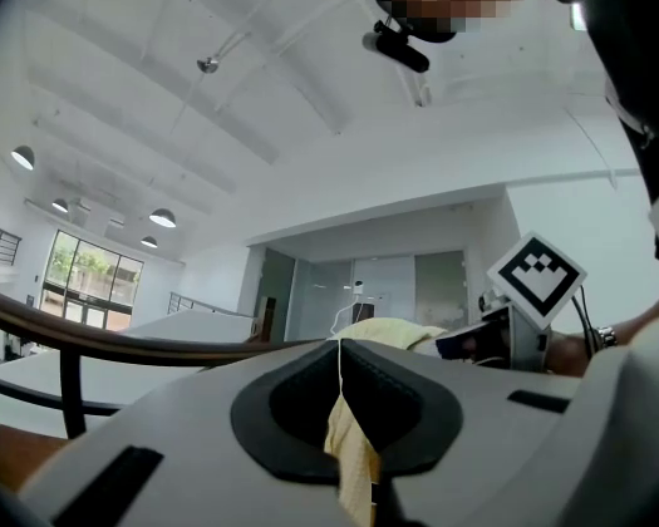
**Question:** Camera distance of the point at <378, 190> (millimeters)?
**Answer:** I'd say 1686 mm.

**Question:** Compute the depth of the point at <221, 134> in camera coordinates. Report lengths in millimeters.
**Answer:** 2552 mm.

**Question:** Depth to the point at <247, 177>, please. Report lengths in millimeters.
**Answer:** 3600 mm from the camera.

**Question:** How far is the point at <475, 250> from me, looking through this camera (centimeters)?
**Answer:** Roughly 264.5 cm.

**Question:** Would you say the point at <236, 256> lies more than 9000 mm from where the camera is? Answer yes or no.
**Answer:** no

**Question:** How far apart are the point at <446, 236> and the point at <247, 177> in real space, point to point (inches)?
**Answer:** approx 160.1 in

